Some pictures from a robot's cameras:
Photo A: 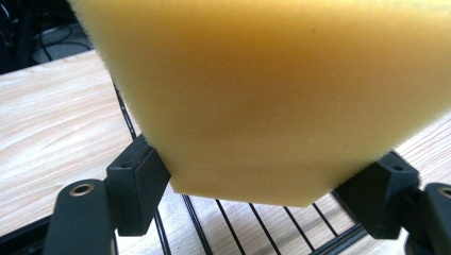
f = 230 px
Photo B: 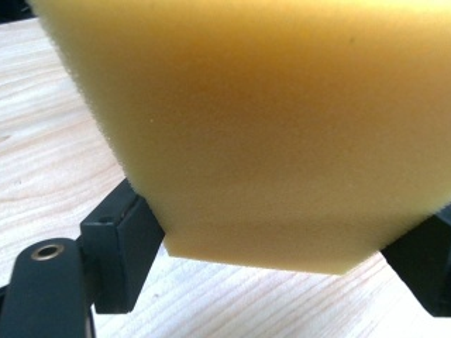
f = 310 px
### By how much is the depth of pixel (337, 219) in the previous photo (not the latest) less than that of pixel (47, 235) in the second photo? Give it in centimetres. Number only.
2.8

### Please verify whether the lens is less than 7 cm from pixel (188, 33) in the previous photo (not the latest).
Yes.

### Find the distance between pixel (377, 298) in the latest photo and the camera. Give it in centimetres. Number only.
18.4

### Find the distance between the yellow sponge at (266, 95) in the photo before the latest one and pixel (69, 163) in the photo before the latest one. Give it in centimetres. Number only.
21.7

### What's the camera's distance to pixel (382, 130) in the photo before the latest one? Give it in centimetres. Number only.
4.4

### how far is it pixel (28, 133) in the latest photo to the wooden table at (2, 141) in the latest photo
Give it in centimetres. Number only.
1.9

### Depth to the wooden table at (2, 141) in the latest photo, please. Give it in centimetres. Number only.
24.3

